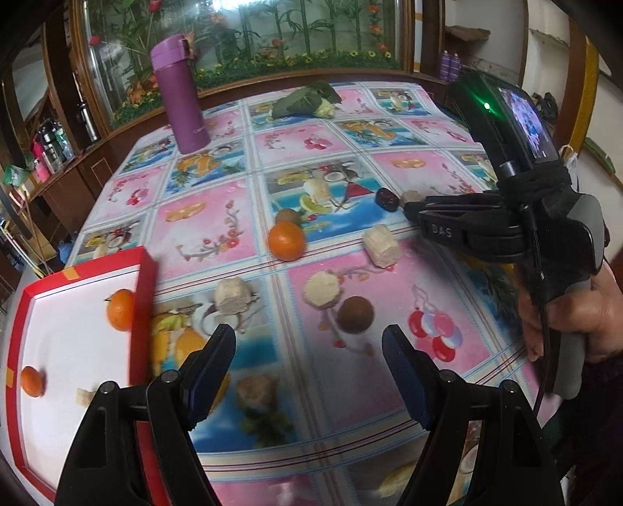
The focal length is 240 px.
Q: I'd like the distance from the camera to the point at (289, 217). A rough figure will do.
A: 0.21m
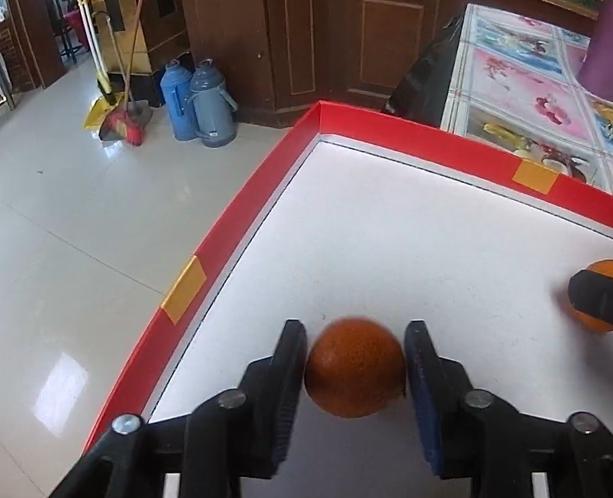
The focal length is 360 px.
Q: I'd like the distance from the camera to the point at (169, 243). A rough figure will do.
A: 1.23m
